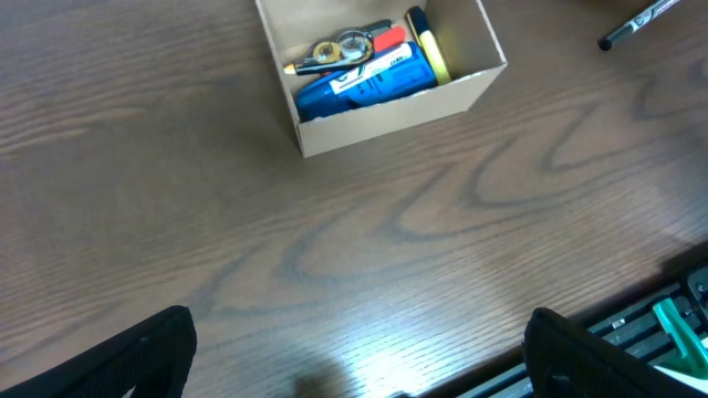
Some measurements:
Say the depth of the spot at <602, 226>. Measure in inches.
15.4 inches.
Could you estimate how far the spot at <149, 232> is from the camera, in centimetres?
36.0 centimetres.
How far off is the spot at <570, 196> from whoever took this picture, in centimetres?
39.5 centimetres.
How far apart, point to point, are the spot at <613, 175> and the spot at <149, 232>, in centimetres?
50.5 centimetres.
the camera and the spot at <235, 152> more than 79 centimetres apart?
Nope.
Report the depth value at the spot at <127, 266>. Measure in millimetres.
352 millimetres.
